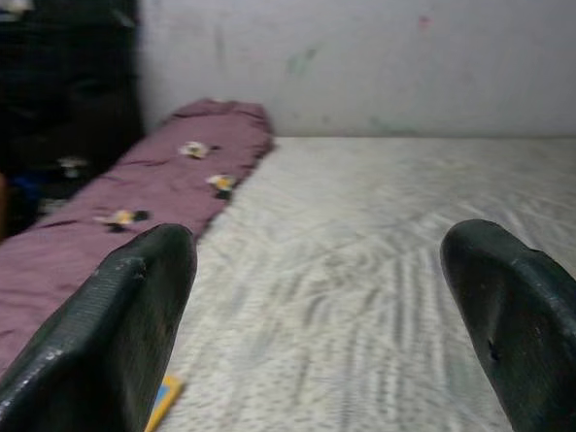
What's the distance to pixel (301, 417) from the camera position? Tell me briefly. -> Along the camera's viewing axis, pixel (301, 417) is 497mm out.
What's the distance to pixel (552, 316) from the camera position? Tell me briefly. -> Along the camera's viewing axis, pixel (552, 316) is 62mm out.
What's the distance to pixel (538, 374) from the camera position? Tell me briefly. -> Along the camera's viewing axis, pixel (538, 374) is 65mm out.
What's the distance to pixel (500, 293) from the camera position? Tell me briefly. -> Along the camera's viewing axis, pixel (500, 293) is 76mm out.
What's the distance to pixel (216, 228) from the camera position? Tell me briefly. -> Along the camera's viewing axis, pixel (216, 228) is 943mm out.
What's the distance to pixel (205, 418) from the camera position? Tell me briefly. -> Along the camera's viewing axis, pixel (205, 418) is 508mm out.
